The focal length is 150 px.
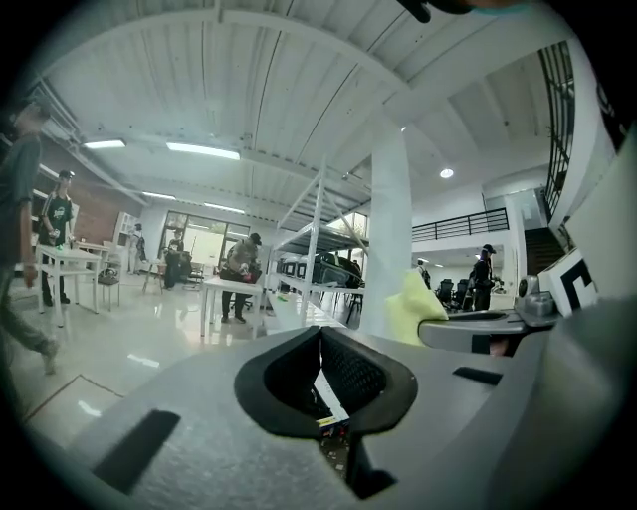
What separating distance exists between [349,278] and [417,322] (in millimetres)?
992

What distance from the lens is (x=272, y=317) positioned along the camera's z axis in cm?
267.5

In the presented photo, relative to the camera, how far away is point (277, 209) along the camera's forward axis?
4.413 meters

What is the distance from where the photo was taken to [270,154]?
228.2 centimetres

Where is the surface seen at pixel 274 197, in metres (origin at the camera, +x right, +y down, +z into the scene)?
(-1.196, -1.506, 3.913)

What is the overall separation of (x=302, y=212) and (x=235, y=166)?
2012mm

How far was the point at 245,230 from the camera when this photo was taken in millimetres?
4881

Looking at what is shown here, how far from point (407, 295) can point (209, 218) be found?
5842 mm

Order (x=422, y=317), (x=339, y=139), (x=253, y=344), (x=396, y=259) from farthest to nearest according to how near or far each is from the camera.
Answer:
(x=339, y=139) > (x=396, y=259) > (x=422, y=317) > (x=253, y=344)

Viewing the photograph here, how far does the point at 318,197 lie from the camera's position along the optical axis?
1.013 metres

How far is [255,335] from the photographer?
1900mm

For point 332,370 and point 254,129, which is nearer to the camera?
point 332,370

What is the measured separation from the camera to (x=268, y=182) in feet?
10.460

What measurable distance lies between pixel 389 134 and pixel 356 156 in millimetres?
1120

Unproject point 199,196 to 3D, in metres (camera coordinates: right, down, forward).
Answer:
(-3.415, -1.610, 3.536)

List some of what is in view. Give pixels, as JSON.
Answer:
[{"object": "ribbed ceiling", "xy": [300, 71]}]

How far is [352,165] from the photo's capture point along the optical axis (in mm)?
2375

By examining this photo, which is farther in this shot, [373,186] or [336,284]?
[373,186]
